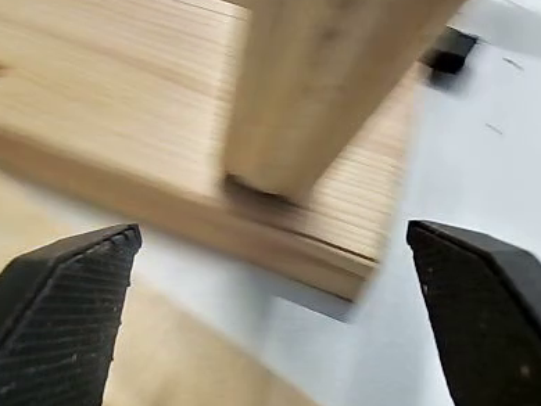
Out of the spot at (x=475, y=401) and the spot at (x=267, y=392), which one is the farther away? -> The spot at (x=267, y=392).
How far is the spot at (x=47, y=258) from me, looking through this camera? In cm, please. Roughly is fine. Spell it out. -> Seven centimetres.
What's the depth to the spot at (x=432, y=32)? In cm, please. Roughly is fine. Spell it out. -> Nine centimetres.
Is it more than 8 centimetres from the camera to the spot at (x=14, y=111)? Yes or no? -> Yes.
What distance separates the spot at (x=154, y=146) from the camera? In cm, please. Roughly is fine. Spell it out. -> Sixteen centimetres.
